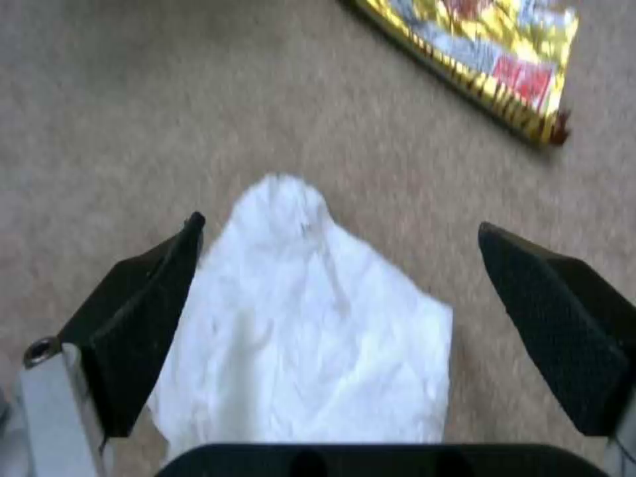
The estimated depth of pixel (174, 191) from the camera is nineteen centimetres.
From where the picture was taken, pixel (347, 208) is about twenty centimetres away.
The range from the camera to pixel (208, 166) is twenty centimetres.
